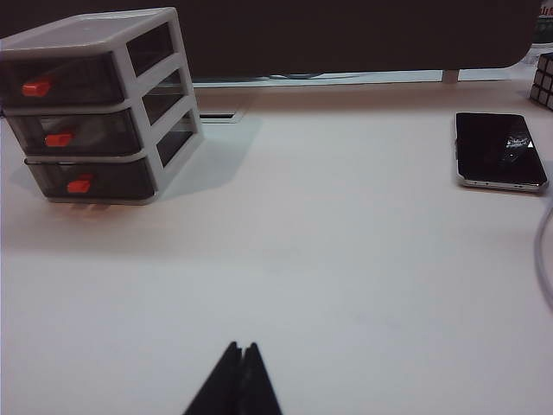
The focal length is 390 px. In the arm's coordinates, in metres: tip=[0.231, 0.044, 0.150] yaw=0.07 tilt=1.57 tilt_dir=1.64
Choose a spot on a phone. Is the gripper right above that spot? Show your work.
Phone: pixel (500, 150)
Going straight down, the gripper lands: below the picture
Error right in the picture ~ 0.225 m
Error up in the picture ~ 0.327 m
Picture right, in the arm's axes = (cos(yaw), sin(yaw)) = (cos(0.07), sin(0.07)) = (0.998, 0.070)
Picture up, in the arm's axes = (-sin(yaw), cos(yaw)) = (-0.070, 0.998)
Move = error right * picture right + error up * picture up = 0.225 * (0.998, 0.070) + 0.327 * (-0.070, 0.998) = (0.202, 0.342) m
New position = tip + move = (0.231, 0.044) + (0.202, 0.342) = (0.433, 0.386) m
Length of the move = sqrt(0.202**2 + 0.342**2) = 0.397 m
Lined up (within 0.02 m)? 0.397 >= 0.02, so no
